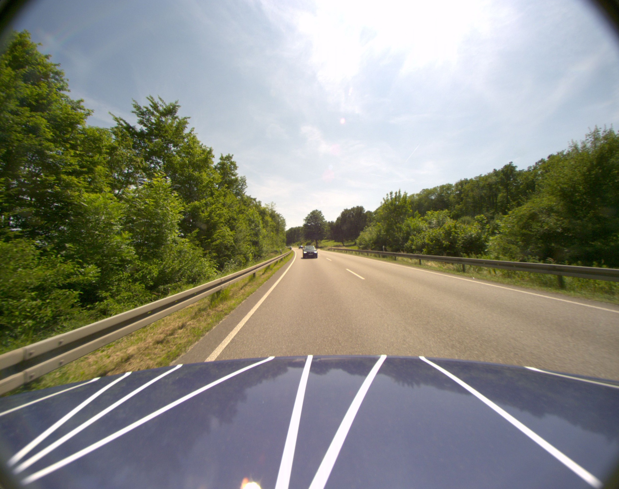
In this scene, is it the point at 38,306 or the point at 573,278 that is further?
the point at 573,278

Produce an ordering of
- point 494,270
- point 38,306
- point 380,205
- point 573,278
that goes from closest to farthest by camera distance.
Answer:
point 38,306 < point 573,278 < point 494,270 < point 380,205

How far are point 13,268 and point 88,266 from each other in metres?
1.92

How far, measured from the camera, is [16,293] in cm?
373

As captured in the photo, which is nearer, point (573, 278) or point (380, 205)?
point (573, 278)

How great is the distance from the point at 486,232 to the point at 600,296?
32.3 feet

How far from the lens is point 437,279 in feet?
31.6

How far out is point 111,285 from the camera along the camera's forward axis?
605 cm

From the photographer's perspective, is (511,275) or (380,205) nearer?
(511,275)

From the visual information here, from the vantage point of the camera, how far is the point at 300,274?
42.0 ft

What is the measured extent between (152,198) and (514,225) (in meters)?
18.1

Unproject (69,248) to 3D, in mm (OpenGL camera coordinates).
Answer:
(-6073, -41, -5471)

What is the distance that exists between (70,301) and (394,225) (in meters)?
29.3

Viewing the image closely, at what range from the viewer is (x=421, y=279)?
963 cm

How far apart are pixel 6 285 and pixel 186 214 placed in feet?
30.2

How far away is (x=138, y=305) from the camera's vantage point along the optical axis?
21.0 ft

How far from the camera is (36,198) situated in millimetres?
5458

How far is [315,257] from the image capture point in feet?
93.1

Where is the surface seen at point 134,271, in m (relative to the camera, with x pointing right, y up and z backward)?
(-5.52, -0.78, -6.82)

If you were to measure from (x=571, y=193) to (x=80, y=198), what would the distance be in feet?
61.5

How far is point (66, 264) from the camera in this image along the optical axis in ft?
17.6

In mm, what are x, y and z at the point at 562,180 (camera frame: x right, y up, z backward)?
(12215, 3227, -10534)

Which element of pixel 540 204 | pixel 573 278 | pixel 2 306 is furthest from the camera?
pixel 540 204
